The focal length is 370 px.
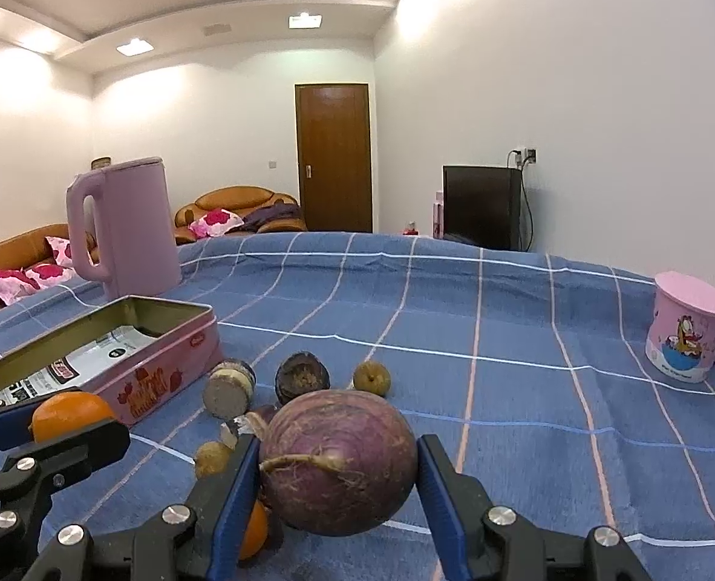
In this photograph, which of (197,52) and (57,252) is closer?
(57,252)

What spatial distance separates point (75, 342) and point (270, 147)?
4.307 meters

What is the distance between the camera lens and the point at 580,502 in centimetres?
14.7

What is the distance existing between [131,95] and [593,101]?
15.555ft

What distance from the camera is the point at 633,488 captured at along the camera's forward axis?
14.7 cm

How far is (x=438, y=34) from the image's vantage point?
2238 millimetres

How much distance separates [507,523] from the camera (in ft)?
0.218

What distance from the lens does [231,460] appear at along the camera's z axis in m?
0.093

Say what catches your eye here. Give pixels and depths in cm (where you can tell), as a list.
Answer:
- round purple fruit (341,477): 8.5 cm
- tin box (149,381): 23.4 cm
- pink cartoon mug (688,335)

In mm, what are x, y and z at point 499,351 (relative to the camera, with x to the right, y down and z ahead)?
(131, 52, 320)

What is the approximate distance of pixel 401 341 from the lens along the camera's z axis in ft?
1.121

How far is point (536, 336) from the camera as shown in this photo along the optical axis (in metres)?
0.348

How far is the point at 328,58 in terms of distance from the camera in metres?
3.969

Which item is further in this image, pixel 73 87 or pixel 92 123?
pixel 92 123

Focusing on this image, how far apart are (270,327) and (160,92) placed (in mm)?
4731

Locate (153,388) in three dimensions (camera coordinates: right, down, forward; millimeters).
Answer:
(-151, 68, 237)

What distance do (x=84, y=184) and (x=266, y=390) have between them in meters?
0.417

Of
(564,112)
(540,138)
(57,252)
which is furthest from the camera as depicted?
(57,252)
